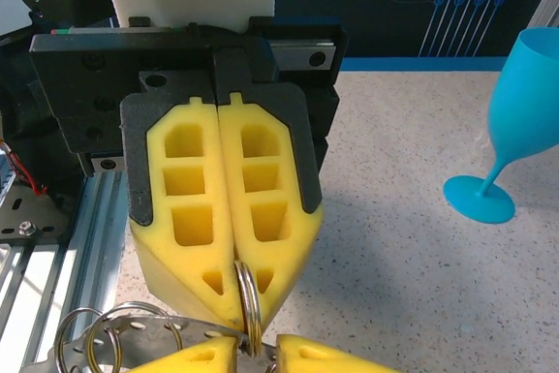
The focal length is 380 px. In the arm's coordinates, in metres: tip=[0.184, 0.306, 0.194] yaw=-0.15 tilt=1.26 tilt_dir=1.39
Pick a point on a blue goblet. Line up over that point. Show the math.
Blue goblet: at (523, 111)
Spot straight below the gripper: (256, 354)
Offset right in the picture ≈ 0.229 m
Offset up in the picture ≈ 0.237 m
Picture right, in the arm's axes = (cos(yaw), sin(yaw)) = (cos(-0.15), sin(-0.15)) = (0.989, -0.149)
Picture up, in the arm's axes = (-sin(yaw), cos(yaw)) = (0.149, 0.989)
Move = offset right * picture right + offset up * picture up = 0.229 * (0.989, -0.149) + 0.237 * (0.149, 0.989) = (0.262, 0.200) m
New position = tip + move = (0.184, 0.306) + (0.262, 0.200) = (0.446, 0.506) m
Distance to move = sqrt(0.262^2 + 0.200^2) = 0.330 m
Lined up to begin with (within 0.02 m)? 0.330 >= 0.02, so no
